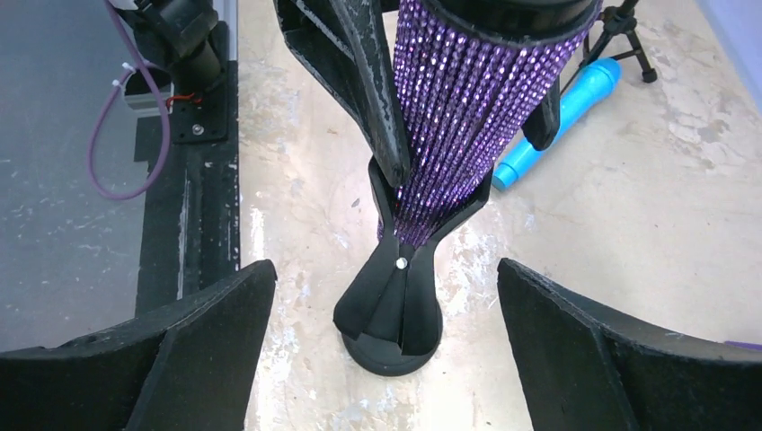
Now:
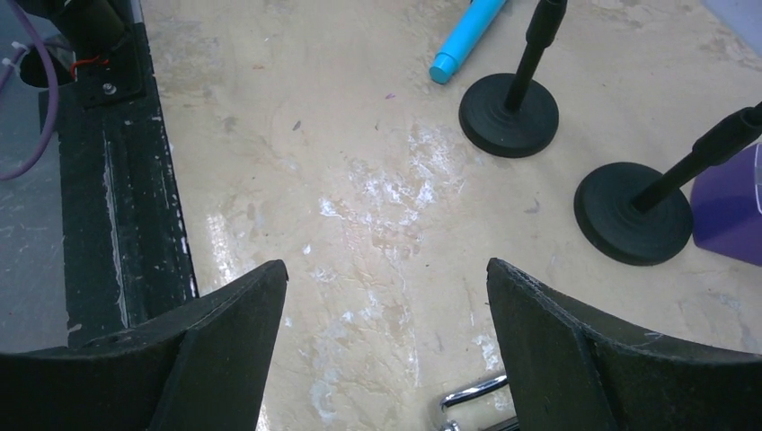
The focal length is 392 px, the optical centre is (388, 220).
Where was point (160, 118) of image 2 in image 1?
[236, 166]
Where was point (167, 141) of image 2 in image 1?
[238, 191]
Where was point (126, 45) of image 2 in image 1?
[218, 85]
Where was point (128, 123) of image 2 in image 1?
[207, 165]
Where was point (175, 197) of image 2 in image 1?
[237, 250]
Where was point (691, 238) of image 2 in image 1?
hidden
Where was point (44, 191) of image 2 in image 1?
[129, 219]
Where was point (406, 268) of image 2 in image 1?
[425, 371]
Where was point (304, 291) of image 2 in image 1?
[331, 369]
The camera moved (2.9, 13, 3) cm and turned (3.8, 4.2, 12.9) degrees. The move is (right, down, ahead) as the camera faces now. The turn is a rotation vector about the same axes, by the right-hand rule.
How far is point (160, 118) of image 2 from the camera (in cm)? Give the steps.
Match in image 1: (236, 166)
Lens distortion: small
Corrected for the turn = (236, 166) rotated by (-3.8, -4.2, -12.9) degrees = (197, 230)
Shift in y = 230 − 118 = 112 px
Pixels from centre = 230 − 220 = 10 px
Depth = (focal length × move down − pixels from centre × move ahead) / shift = (392 × 13 − 10 × 3) / 112 = (5096 − 30) / 112 = 5066 / 112 = 45.2 cm
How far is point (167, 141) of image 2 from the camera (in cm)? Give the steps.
Match in image 1: (238, 191)
Lens distortion: small
Corrected for the turn = (238, 191) rotated by (-3.8, -4.2, -12.9) degrees = (204, 255)
Shift in y = 255 − 141 = 114 px
Pixels from centre = 255 − 220 = 35 px
Depth = (focal length × move down − pixels from centre × move ahead) / shift = (392 × 13 − 35 × 3) / 114 = (5096 − 105) / 114 = 4991 / 114 = 43.8 cm
